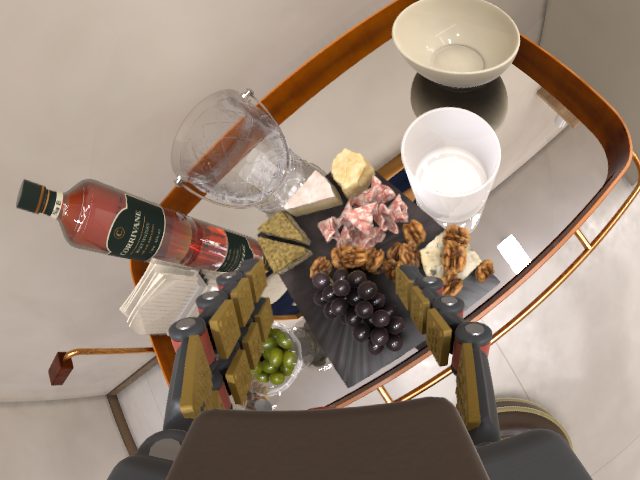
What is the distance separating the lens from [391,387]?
89.5 cm

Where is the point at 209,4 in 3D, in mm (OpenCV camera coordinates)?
(-149, -318, 295)

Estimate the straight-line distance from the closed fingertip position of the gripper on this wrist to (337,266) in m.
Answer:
0.133

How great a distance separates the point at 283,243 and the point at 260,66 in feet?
1.015

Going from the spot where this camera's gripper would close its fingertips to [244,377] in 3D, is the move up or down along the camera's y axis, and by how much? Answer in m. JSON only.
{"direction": "down", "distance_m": 0.030}

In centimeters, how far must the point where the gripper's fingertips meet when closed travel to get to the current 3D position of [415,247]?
14.3

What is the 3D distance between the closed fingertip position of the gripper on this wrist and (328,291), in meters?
0.116

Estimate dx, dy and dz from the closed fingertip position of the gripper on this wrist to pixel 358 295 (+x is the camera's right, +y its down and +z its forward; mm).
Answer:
(28, 18, 103)

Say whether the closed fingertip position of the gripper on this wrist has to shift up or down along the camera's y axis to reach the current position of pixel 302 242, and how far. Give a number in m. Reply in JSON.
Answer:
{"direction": "up", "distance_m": 0.030}

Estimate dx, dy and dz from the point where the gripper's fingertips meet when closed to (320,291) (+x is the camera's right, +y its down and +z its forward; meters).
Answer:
(-0.007, 0.019, 0.132)

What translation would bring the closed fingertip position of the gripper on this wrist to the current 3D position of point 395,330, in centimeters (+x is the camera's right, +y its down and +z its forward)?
(6.1, 4.9, 8.9)

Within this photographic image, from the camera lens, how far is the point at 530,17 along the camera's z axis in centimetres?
55.8

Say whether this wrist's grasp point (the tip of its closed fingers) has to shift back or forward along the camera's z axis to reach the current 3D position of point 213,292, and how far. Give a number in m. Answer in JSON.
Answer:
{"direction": "back", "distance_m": 0.038}

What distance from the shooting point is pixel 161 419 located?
127.8cm

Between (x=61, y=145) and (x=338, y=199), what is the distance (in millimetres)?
434

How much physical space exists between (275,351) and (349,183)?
181 millimetres

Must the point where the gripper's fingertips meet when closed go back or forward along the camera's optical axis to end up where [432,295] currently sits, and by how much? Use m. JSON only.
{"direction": "back", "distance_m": 0.032}

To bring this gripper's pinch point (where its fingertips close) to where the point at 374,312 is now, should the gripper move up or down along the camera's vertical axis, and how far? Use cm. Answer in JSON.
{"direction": "down", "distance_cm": 3.2}

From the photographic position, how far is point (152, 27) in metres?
0.280

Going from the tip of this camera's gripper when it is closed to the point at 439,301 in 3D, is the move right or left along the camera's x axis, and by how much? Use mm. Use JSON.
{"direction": "right", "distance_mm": 47}
